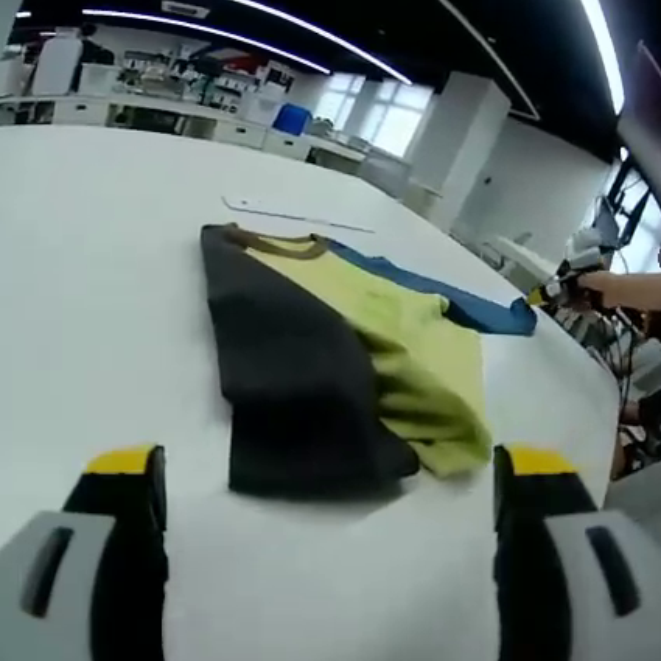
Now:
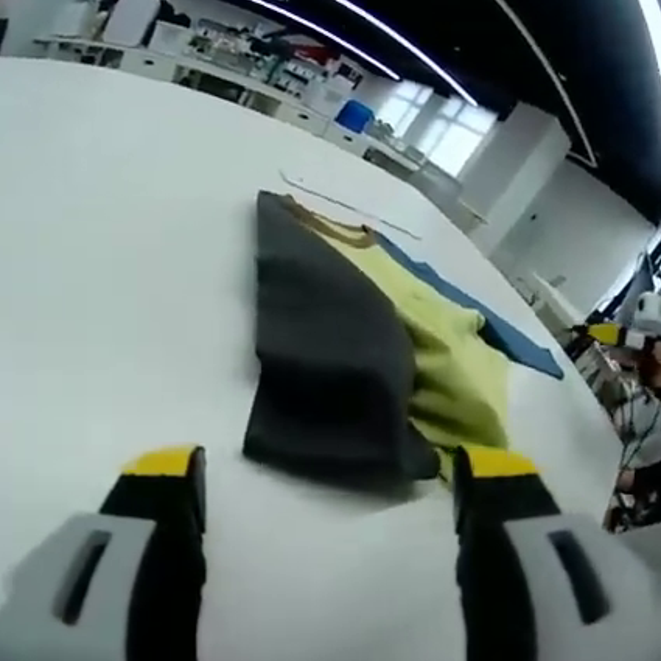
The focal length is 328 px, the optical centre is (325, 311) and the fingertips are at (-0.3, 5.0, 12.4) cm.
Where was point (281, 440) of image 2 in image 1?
[262, 469]
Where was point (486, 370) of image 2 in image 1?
[450, 356]
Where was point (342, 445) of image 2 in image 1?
[316, 464]
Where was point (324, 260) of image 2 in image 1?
[270, 286]
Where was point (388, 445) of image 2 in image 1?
[361, 453]
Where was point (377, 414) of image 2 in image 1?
[345, 426]
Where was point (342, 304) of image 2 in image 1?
[293, 328]
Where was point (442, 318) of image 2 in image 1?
[403, 310]
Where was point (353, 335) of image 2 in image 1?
[308, 356]
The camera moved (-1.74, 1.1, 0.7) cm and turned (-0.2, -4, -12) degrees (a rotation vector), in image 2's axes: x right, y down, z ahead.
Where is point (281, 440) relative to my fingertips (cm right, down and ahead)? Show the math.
Same point in image 1: (262, 469)
Lens distortion: too large to triangulate
Depth by eye ≈ 14.1 cm
Right of the camera ≈ -2.0 cm
Down from the camera ≈ 5.9 cm
Offset = (right, down, depth) - fingertips = (-2.0, 5.9, 14.1) - (-0.3, 5.0, 12.4) = (-1.7, 0.9, 1.7) cm
Between the fingers? no
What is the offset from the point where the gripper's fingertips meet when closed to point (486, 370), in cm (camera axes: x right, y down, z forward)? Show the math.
Same point in image 1: (450, 356)
Lens distortion: too large to triangulate
Depth by eye ≈ 30.8 cm
Right of the camera ≈ 16.6 cm
Down from the camera ≈ 6.1 cm
Offset = (right, down, depth) - fingertips = (16.6, 6.1, 30.8) - (-0.3, 5.0, 12.4) = (16.9, 1.1, 18.4) cm
Between the fingers? no
